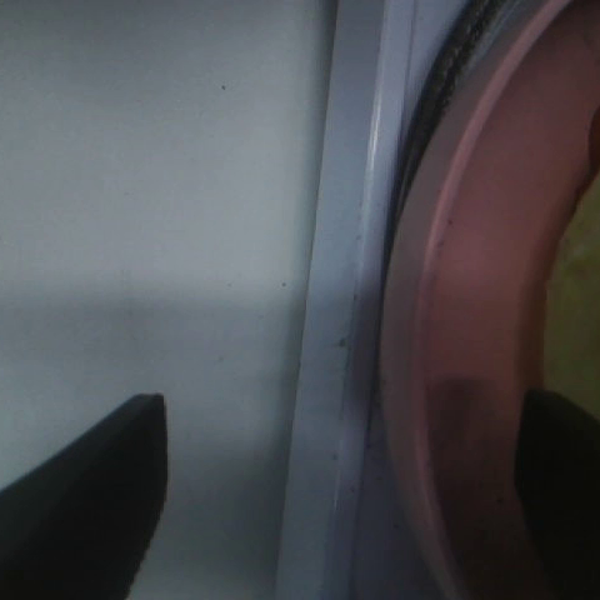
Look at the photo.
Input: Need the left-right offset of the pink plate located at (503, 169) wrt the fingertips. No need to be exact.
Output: Right by 0.04 m
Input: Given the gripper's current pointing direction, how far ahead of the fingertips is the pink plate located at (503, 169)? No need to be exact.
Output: 0.06 m
